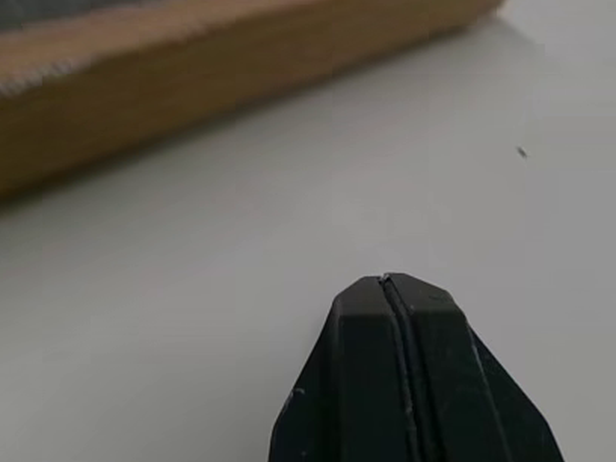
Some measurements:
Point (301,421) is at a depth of 2.6 in.
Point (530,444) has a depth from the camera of 2.4 in.
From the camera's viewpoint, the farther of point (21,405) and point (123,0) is point (123,0).
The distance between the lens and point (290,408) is 2.6 in.
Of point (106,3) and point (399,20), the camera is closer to point (106,3).
